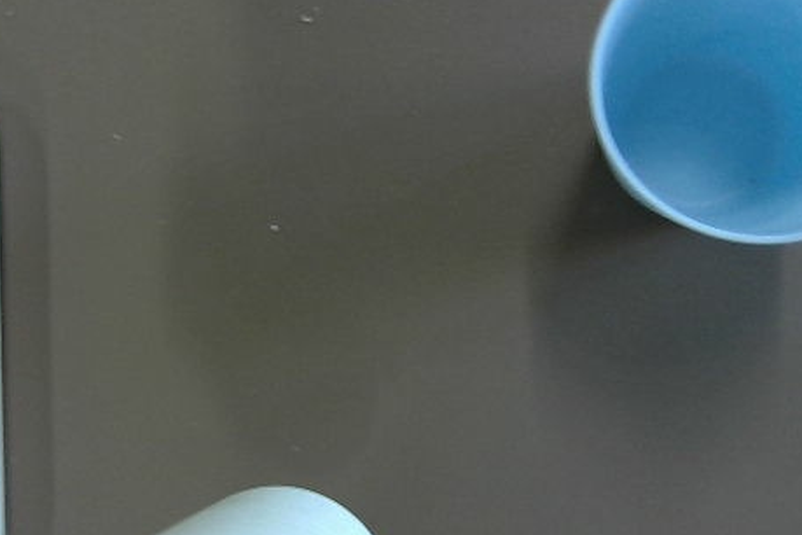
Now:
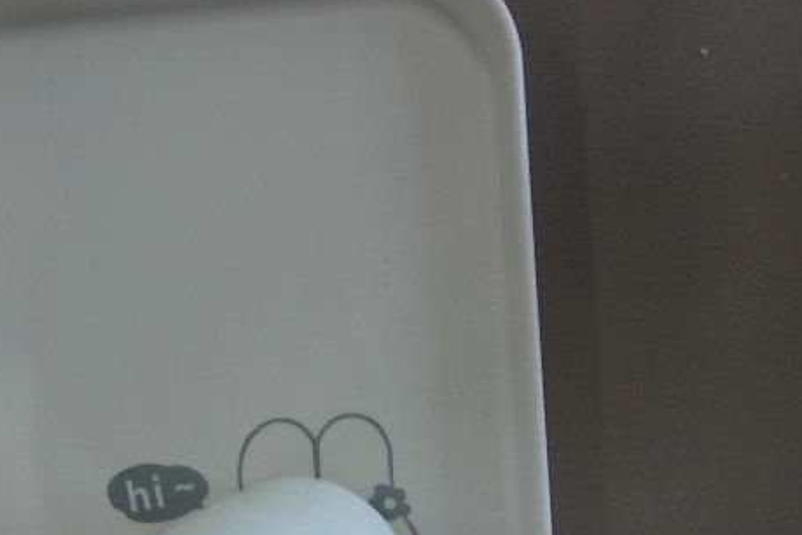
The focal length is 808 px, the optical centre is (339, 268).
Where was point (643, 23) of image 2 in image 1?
[84, 115]
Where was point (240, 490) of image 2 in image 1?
out of view
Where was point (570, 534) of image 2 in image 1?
[28, 451]
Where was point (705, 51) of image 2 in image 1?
[118, 135]
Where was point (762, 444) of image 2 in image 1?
[141, 399]
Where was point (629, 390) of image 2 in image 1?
[65, 358]
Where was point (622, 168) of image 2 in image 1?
[68, 211]
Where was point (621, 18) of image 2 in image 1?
[71, 111]
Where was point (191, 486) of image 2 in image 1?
out of view
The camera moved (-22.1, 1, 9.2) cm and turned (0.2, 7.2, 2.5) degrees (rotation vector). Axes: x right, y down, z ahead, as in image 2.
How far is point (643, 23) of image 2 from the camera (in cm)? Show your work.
In image 1: (84, 115)
Lens distortion: small
Corrected for the turn = (84, 115) rotated by (-0.2, -7.2, -2.5) degrees = (-40, 124)
Shift in x = -40 - 643 = -683 px
Pixels from centre = -40 - 339 = -379 px
Depth = (focal length × move right - pixels from centre × move ahead) / shift = (808 × (-22.1) - (-379) × 9.2) / (-683) = (-17856.8 - (-3486.8)) / (-683) = -14370 / (-683) = 21.0 cm
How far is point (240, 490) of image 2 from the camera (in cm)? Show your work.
In image 1: out of view, so can't triangulate
Depth ≈ 22.1 cm
